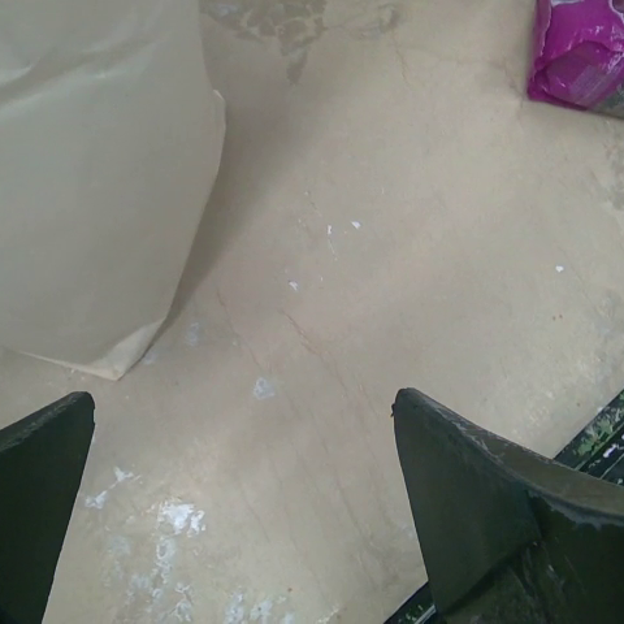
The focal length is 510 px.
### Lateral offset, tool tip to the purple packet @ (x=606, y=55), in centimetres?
right 25.9

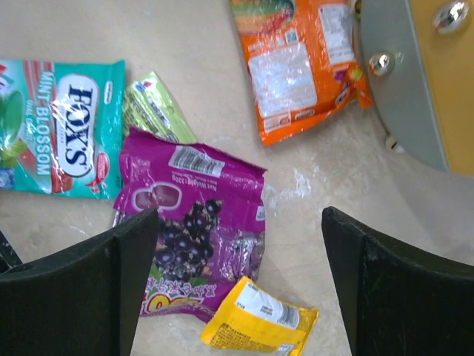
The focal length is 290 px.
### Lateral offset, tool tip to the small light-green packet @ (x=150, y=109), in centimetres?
left 9.0

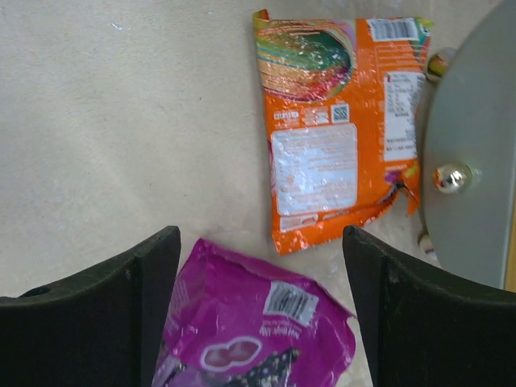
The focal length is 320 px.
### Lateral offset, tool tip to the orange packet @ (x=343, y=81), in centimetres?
right 5.4

